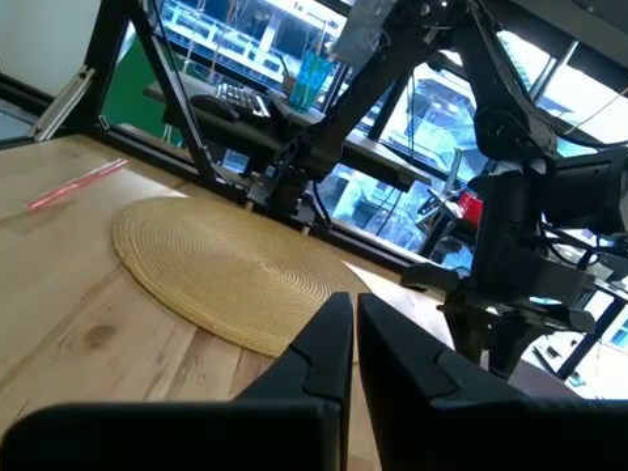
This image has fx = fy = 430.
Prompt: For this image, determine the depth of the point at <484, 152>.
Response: The depth is 43.0 centimetres.

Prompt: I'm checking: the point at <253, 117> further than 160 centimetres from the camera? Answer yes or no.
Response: No

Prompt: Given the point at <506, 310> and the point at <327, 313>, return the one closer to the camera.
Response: The point at <327, 313>, I think.

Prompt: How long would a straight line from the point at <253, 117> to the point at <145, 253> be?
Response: That's roughly 64.9 centimetres.

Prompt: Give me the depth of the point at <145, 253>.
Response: Approximately 45.9 centimetres.

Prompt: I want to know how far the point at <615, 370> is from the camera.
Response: The point at <615, 370> sits about 373.3 centimetres away.

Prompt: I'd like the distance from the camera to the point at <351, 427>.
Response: Roughly 35.8 centimetres.

